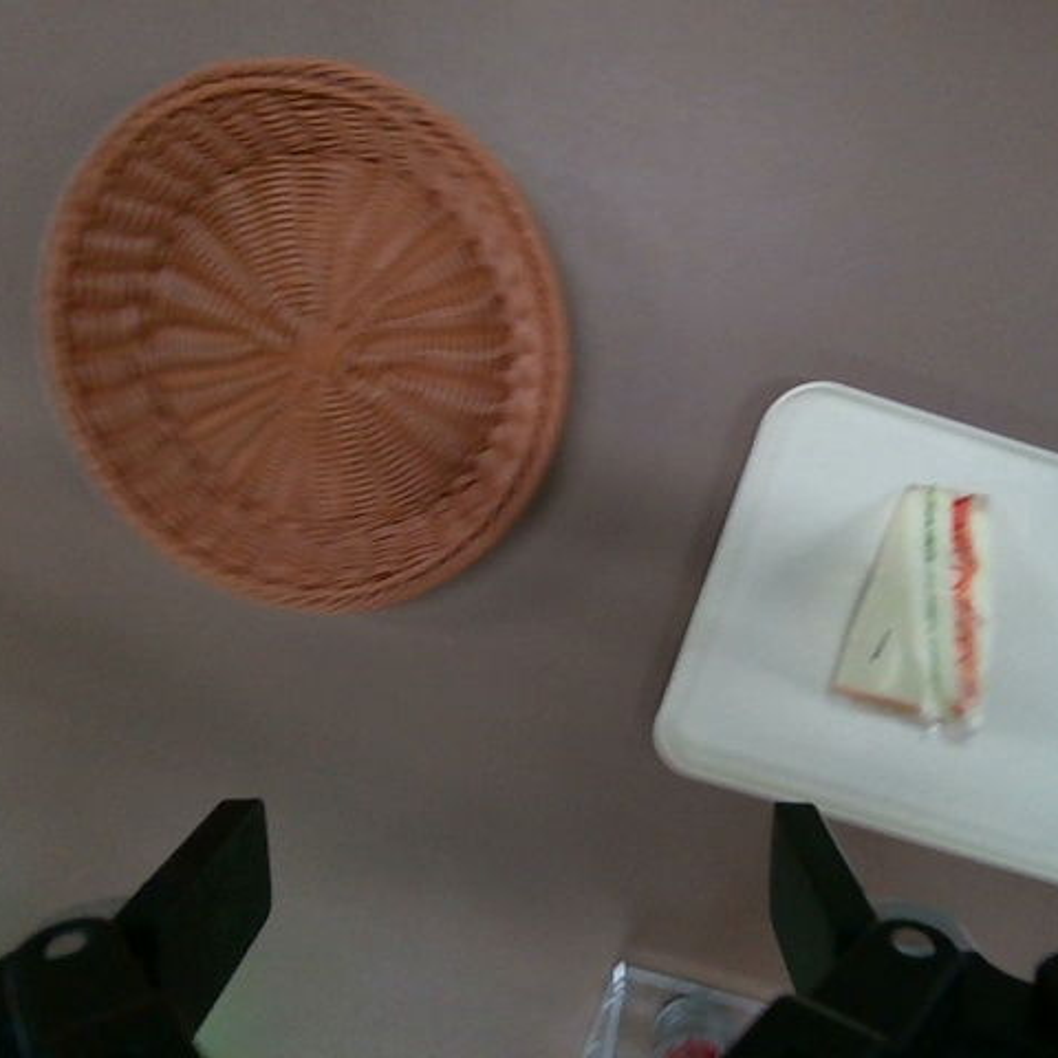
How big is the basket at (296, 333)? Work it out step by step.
True span ≈ 29.1 cm
Edges: (137, 106), (477, 559)
Apparent span = √((477 − 137)² + (559 − 106)²) = 566 px
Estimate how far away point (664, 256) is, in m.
0.490
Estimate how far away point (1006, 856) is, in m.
0.573
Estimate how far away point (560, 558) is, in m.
0.540
